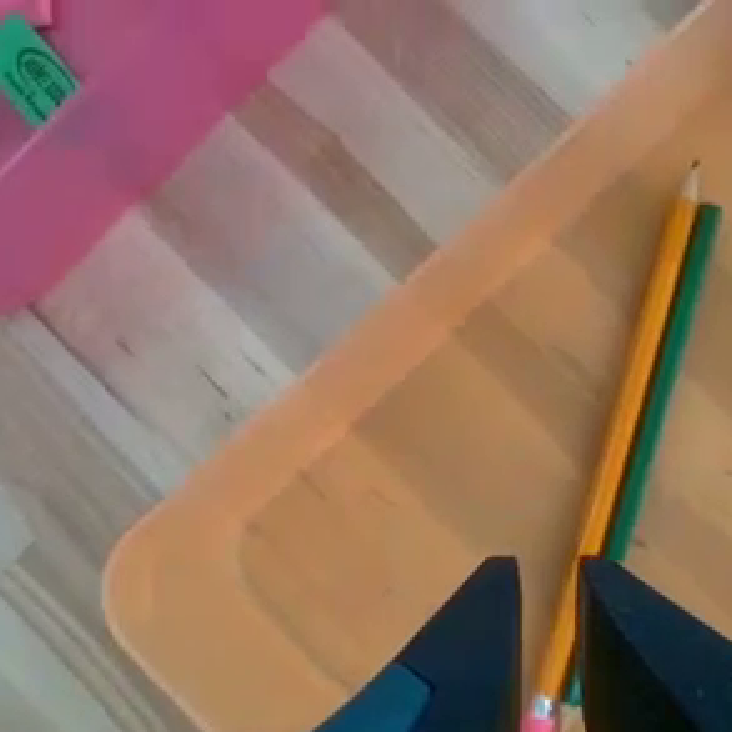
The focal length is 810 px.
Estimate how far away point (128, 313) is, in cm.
25.7
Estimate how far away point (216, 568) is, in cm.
25.8
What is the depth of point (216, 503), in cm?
25.7
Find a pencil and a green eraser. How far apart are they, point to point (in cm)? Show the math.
Pencil: pixel (678, 226), depth ≈ 25.2 cm
Green eraser: pixel (23, 63), depth ≈ 24.7 cm
Offset in the image plane ≈ 20.9 cm
Depth offset = 25.2 − 24.7 = 0.5 cm
Straight-line distance = √(offset in the image plane² + depth offset²) = √(20.9² + 0.5²) = 20.9 cm
